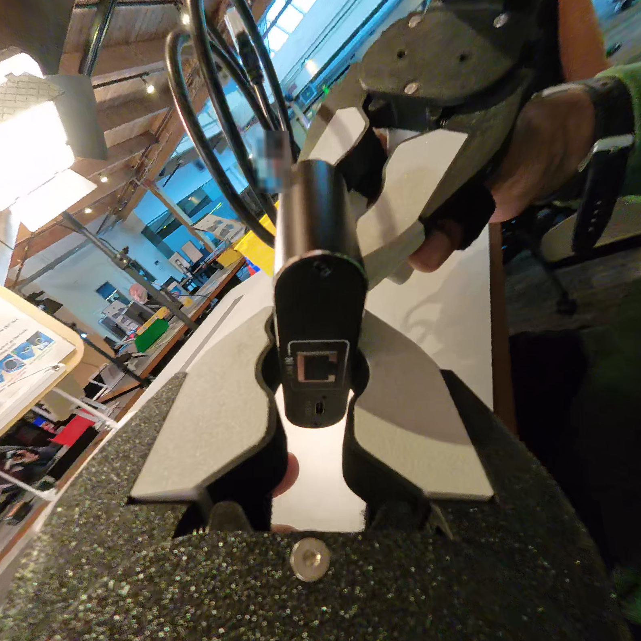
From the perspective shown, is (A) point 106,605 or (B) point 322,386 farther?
(B) point 322,386

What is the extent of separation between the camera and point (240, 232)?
3.178 meters

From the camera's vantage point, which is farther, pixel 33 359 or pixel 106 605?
pixel 33 359

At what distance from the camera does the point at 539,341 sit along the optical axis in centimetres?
35.8

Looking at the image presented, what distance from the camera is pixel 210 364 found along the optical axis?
0.094 metres

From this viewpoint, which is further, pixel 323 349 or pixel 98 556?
pixel 323 349

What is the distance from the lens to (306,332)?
0.087 meters

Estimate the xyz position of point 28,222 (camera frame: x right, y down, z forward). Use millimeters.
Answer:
(-643, -214, 711)

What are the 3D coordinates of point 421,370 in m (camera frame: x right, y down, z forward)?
(0.029, 0.015, 0.093)

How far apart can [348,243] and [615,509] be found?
0.229 metres

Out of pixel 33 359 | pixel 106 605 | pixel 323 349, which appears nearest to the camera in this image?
pixel 106 605

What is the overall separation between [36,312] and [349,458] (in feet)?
2.485

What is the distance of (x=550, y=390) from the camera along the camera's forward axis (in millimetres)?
285

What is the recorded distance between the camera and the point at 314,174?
93mm

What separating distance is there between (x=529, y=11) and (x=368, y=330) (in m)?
0.162

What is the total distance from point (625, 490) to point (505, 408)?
99 millimetres

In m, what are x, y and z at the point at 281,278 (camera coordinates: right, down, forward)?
(-0.009, -0.009, 0.075)

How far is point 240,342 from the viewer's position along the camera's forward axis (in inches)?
4.07

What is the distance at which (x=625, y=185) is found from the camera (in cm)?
20.4

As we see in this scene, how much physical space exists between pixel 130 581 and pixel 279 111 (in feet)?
0.546

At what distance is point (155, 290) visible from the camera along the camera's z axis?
0.891m

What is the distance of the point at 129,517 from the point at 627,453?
266mm

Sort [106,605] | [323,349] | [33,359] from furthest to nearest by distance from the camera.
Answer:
[33,359]
[323,349]
[106,605]
